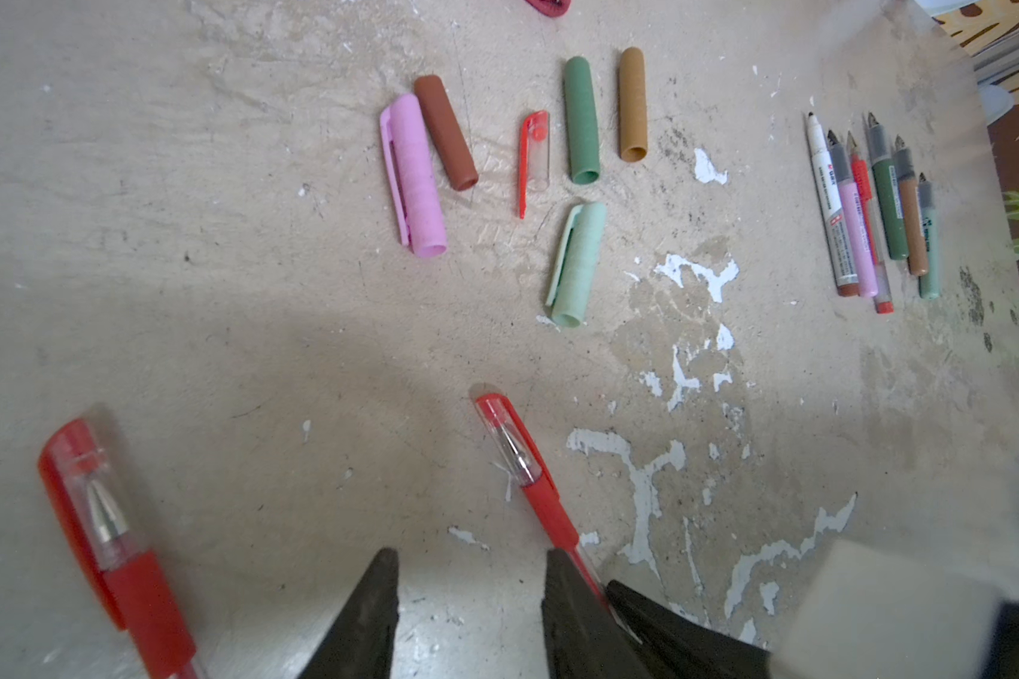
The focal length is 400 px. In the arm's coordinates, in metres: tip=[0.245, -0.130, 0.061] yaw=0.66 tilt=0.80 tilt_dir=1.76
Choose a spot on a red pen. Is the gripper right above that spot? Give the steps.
Red pen: pixel (112, 553)
Where the gripper would land: (411, 532)
Offset right in the picture ≈ -0.079 m
Offset up in the picture ≈ 0.003 m
Picture right, in the arm's axes = (cos(yaw), sin(yaw)) = (cos(0.66), sin(0.66)) = (0.790, 0.613)
Picture up, in the arm's axes = (-sin(yaw), cos(yaw)) = (-0.613, 0.790)
Move = offset right × picture right + offset up × picture up = -0.079 × (0.790, 0.613) + 0.003 × (-0.613, 0.790) = (-0.064, -0.046) m
New position = tip + move = (0.245, -0.130) + (-0.064, -0.046) = (0.181, -0.176) m
Distance to move = √((-0.064)² + (-0.046)²) = 0.079 m
Lined up (within 0.02 m)? 0.079 ≥ 0.02, so no
